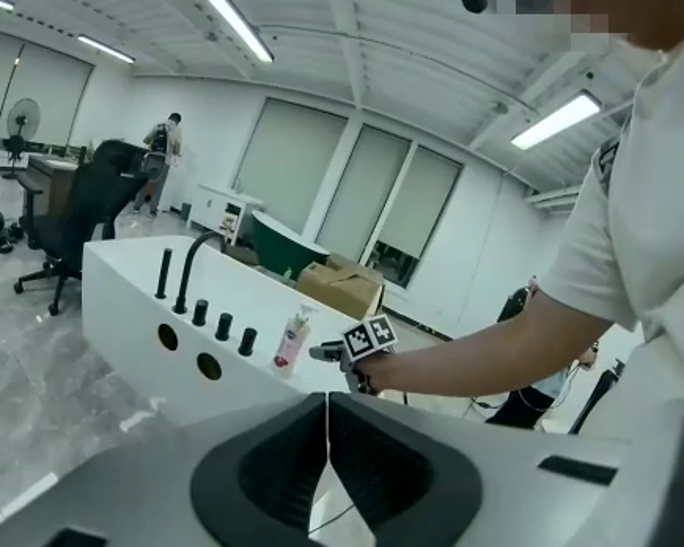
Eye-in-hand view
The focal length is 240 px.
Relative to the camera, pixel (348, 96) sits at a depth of 3053mm.
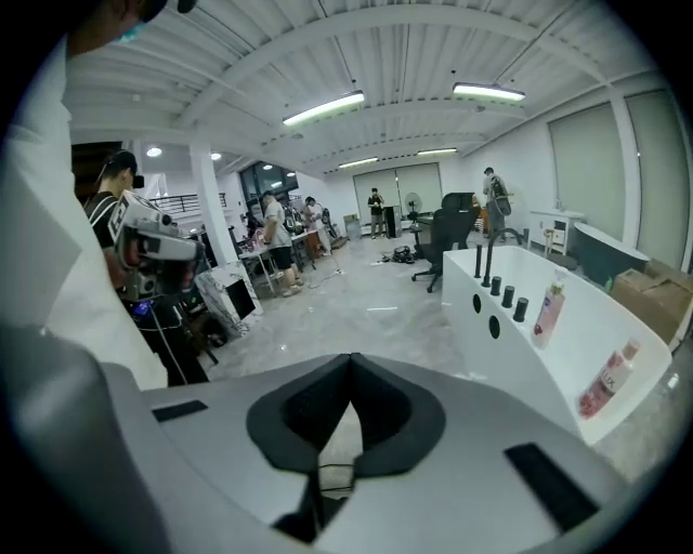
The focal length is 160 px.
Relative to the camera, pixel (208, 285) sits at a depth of 1427mm.
